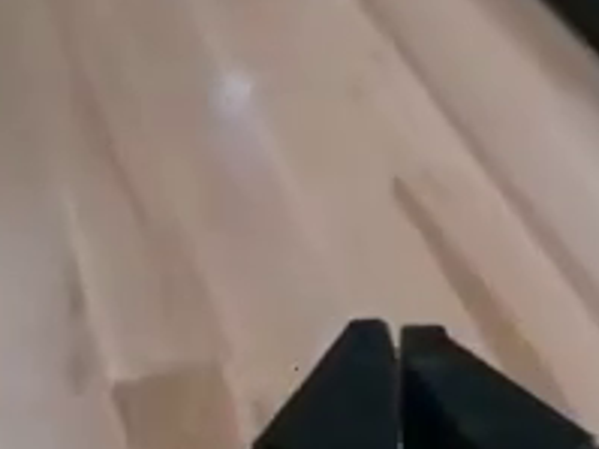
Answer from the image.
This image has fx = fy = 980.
Prompt: Determine whether pixel (543, 146) is located at a distance greater than 90 cm from the camera. Format: JSON
Response: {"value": false}

Prompt: So is pixel (356, 444) further from the camera than 3.3 cm, would you say? Format: JSON
Response: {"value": true}

Prompt: Camera-to-pixel (555, 345) range, in centimeters? Format: JSON
Response: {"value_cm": 35.8}

